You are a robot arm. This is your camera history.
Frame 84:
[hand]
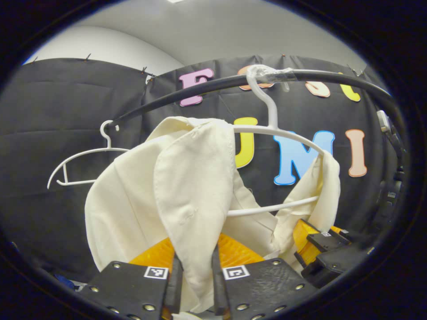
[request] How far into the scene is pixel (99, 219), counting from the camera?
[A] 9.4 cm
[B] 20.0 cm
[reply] [A]
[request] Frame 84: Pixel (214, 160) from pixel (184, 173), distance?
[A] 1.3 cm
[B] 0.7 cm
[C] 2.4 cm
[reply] [C]
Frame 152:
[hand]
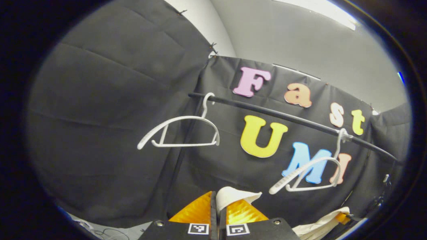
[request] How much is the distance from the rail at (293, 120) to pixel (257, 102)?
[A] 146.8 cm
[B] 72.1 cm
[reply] [B]
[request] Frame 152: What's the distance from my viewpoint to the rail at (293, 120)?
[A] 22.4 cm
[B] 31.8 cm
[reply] [B]
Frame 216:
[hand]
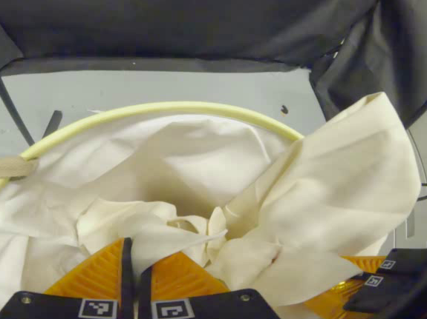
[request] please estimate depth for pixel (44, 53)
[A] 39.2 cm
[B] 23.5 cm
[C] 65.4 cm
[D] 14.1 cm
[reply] [C]
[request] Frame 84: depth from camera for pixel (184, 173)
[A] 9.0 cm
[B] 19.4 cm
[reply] [A]
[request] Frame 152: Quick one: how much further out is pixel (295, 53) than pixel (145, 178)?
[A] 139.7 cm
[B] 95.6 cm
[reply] [B]
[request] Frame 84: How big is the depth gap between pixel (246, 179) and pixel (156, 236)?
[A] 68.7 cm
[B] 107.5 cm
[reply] [A]
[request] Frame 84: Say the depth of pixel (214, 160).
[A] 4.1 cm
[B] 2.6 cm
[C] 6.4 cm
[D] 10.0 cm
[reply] [D]
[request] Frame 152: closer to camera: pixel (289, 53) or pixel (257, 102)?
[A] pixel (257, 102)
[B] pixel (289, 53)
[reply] [A]
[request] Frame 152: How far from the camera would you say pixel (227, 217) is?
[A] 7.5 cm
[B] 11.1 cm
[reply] [A]
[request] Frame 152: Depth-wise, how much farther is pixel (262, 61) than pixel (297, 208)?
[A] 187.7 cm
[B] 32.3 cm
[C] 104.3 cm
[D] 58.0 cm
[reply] [A]
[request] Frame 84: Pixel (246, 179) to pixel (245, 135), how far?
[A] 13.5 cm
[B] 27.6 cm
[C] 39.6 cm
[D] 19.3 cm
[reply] [B]
